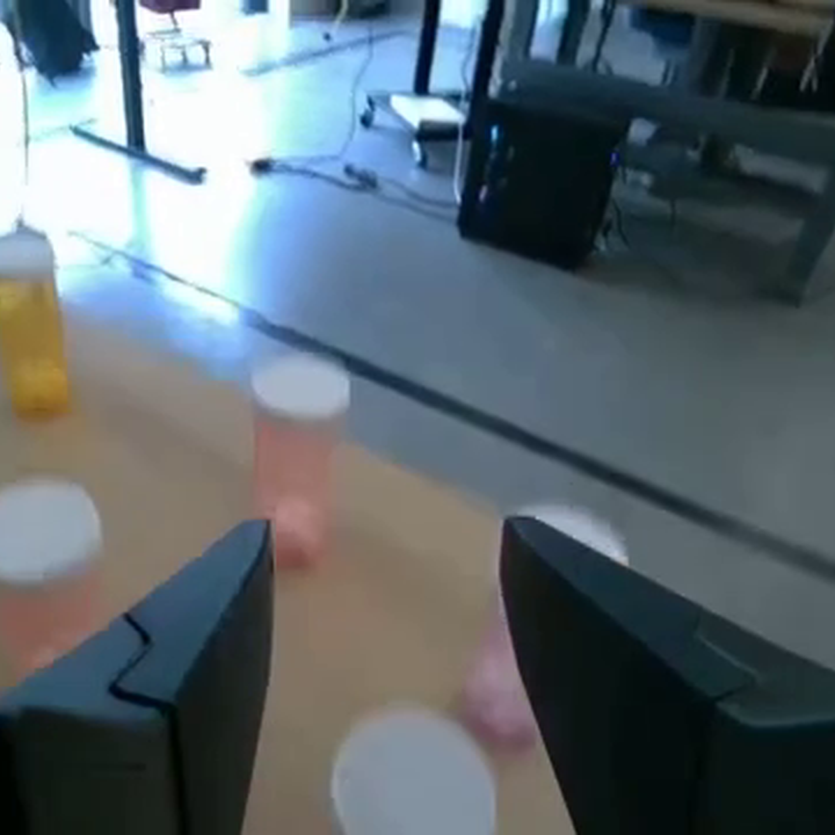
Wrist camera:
The way the white cap at (x=31, y=529) must go, vertically in the frame, to land at the light pink bottle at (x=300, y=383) is up.
Horizontal move in the image needed to bring the white cap at (x=31, y=529) to the light pink bottle: right.
